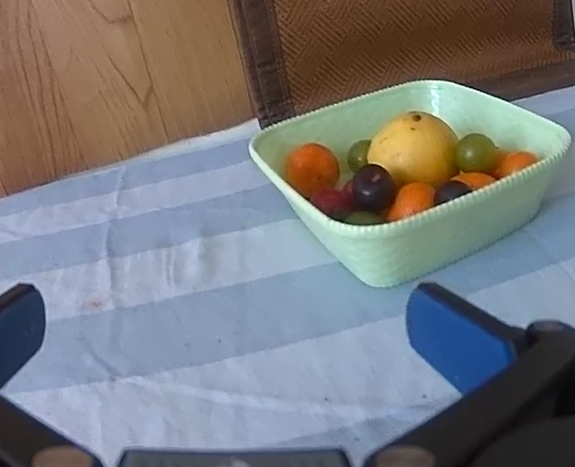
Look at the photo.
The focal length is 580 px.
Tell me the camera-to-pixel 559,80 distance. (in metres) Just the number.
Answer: 0.533
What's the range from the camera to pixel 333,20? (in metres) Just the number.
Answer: 0.521
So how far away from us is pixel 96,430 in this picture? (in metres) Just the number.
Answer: 0.267
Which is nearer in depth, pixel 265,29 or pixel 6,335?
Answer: pixel 6,335
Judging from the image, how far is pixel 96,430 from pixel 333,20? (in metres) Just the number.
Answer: 0.419
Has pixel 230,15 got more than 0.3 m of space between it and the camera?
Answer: yes
